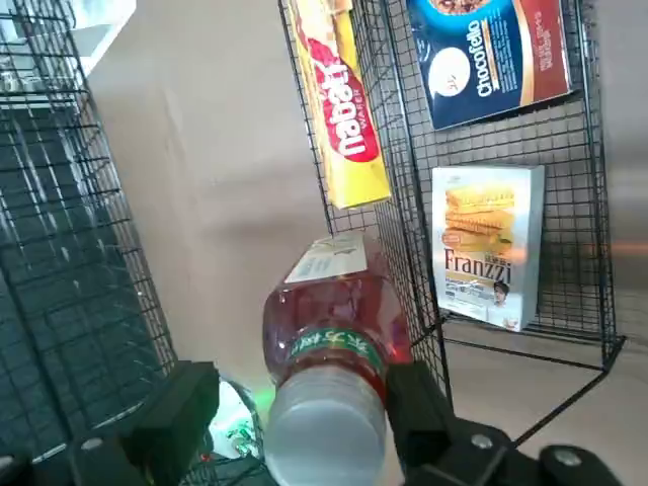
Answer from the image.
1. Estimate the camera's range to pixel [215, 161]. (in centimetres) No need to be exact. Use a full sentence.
Pixel [215, 161] lies at roughly 81 centimetres from the camera.
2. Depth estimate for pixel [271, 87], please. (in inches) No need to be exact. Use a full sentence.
In camera coordinates, pixel [271, 87] has a depth of 24 inches.
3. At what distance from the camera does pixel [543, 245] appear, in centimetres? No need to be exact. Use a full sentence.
In this image, the depth of pixel [543, 245] is roughly 39 centimetres.
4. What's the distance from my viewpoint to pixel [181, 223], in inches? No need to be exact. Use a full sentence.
Pixel [181, 223] has a depth from the camera of 40 inches.
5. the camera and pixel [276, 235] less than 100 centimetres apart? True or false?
true
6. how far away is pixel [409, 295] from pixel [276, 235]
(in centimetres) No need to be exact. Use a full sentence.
As the crow flies, pixel [276, 235] to pixel [409, 295] is 30 centimetres.
